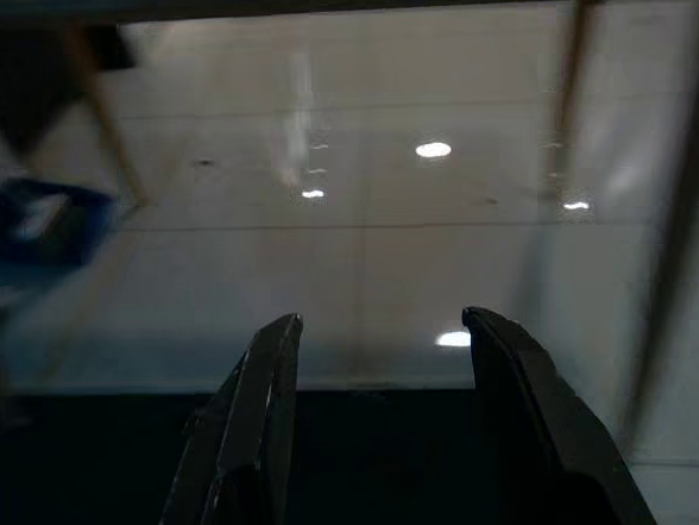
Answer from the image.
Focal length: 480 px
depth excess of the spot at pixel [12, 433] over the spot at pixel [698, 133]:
41.1 cm
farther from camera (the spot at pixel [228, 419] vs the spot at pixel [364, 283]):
the spot at pixel [364, 283]
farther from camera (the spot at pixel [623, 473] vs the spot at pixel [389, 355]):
the spot at pixel [389, 355]
